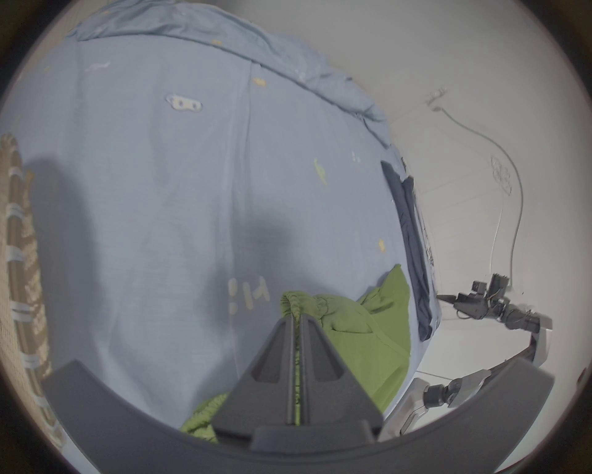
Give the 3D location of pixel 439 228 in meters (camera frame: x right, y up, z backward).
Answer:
(0.801, 0.046, -0.707)

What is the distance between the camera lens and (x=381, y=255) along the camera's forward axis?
33.7 centimetres

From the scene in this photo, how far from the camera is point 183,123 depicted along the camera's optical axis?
5.41 inches

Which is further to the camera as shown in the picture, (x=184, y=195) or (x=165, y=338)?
(x=184, y=195)

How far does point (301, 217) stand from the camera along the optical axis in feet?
0.696

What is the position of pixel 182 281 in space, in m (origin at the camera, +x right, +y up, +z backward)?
(-0.095, -0.037, -0.113)

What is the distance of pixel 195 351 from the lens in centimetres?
10.2

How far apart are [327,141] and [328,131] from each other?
49 mm

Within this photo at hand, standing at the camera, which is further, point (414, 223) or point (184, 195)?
point (414, 223)

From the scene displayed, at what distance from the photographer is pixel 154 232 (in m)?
0.106

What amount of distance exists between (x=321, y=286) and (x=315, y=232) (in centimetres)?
7.4

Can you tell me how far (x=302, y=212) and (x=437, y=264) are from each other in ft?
3.076

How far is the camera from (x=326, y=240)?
9.14 inches

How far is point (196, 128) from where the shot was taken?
0.147 m

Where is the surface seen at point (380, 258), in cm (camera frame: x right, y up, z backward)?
(18.8, -4.8, -33.0)

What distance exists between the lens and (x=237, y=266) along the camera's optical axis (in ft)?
0.478

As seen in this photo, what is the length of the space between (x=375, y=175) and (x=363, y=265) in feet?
1.084

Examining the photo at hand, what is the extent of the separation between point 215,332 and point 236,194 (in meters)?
0.138

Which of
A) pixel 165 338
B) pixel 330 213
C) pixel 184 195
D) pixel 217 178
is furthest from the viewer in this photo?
pixel 330 213

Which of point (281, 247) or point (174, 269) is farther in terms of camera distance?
point (281, 247)

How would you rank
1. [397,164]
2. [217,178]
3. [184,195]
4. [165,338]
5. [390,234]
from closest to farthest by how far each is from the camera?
1. [165,338]
2. [184,195]
3. [217,178]
4. [390,234]
5. [397,164]

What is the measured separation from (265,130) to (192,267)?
0.214 meters

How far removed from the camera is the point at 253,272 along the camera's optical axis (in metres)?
0.154
